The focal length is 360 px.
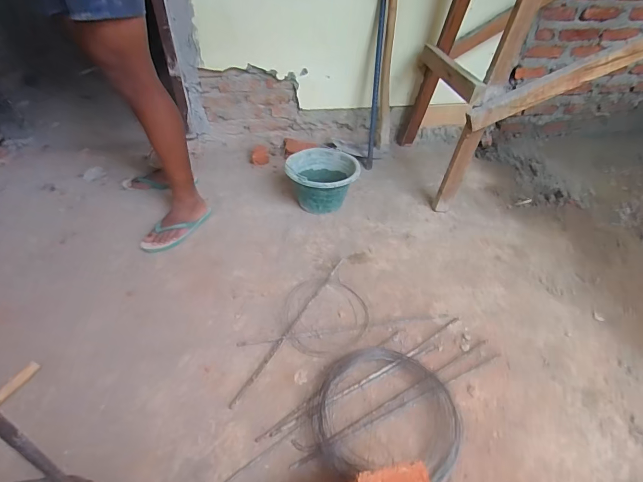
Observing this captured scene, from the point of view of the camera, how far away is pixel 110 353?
889mm

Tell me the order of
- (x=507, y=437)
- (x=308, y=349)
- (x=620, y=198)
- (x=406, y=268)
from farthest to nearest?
1. (x=620, y=198)
2. (x=406, y=268)
3. (x=308, y=349)
4. (x=507, y=437)

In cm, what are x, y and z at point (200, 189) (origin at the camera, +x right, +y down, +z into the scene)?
(-46.8, -19.9, 140.5)

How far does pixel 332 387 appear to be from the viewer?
0.776 meters

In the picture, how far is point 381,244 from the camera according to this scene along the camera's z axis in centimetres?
119.6

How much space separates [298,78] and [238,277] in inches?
35.69

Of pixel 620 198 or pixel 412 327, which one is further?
pixel 620 198

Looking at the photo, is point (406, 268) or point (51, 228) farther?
point (51, 228)

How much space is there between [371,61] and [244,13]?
0.521 meters

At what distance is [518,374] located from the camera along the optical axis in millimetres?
851

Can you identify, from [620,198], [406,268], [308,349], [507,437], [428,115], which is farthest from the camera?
[428,115]

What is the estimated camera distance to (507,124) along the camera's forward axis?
171.1 cm

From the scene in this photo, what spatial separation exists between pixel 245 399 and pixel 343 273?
446mm

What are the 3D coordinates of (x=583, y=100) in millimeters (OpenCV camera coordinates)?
(1237, -663, 1723)

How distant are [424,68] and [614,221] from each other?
2.969 ft

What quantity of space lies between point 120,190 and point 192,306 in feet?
2.165

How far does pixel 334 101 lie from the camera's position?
5.212 feet

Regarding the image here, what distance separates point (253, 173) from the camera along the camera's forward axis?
4.979 feet

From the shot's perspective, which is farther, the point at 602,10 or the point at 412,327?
the point at 602,10

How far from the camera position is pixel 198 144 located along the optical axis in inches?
62.96

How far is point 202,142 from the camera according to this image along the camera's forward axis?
1604 mm

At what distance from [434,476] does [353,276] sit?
0.530 m

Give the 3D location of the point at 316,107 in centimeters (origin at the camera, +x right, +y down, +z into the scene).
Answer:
(-2.3, -58.4, 159.8)
